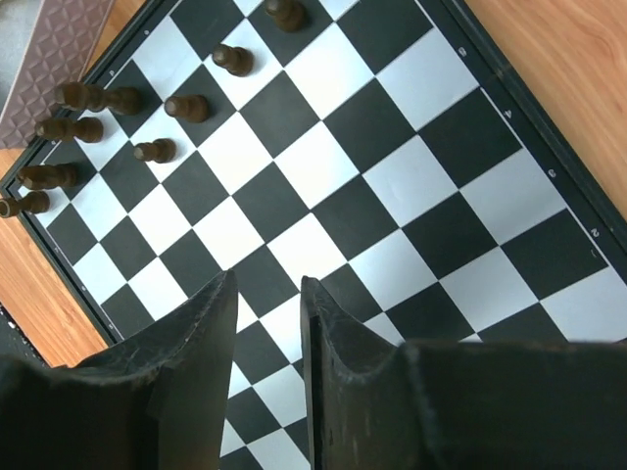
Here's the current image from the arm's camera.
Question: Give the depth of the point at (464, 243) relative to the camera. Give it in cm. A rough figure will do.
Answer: 23cm

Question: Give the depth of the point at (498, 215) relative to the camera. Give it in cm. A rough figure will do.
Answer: 22cm

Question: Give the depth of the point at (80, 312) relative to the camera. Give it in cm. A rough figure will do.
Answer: 34cm

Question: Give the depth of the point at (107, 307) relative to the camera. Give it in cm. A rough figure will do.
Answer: 30cm

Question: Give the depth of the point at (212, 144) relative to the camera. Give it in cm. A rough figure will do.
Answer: 25cm

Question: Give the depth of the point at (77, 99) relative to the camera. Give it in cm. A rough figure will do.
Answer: 21cm

